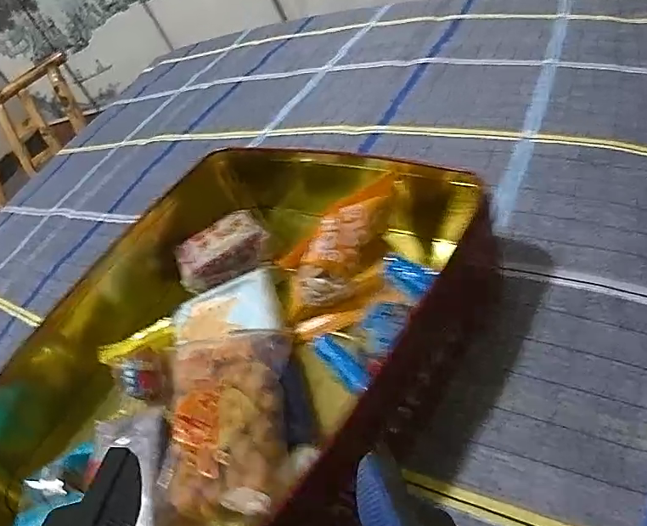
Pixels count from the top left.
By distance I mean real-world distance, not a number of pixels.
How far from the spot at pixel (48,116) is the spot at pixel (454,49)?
2.128 meters

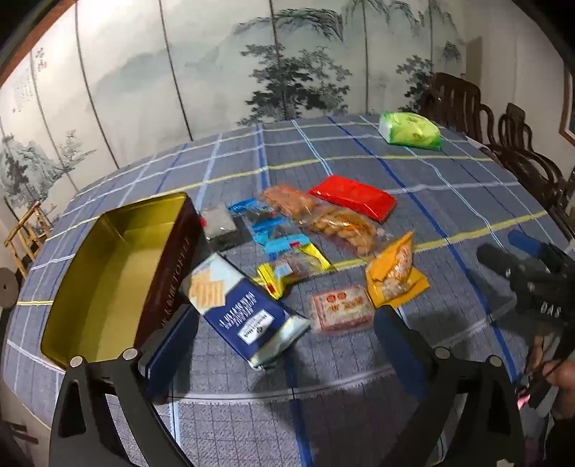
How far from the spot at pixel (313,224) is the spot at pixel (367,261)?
0.070 meters

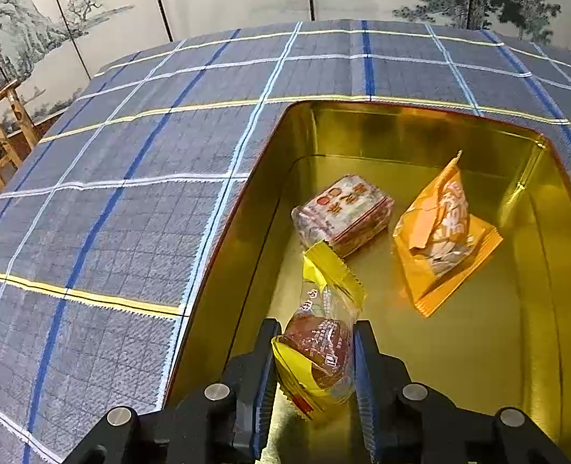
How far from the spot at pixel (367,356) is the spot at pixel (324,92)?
0.272 meters

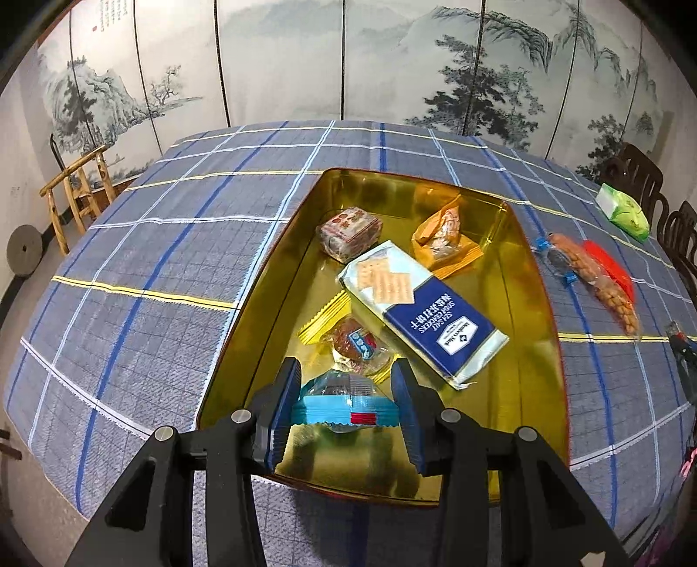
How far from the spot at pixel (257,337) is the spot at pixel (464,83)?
1.113 meters

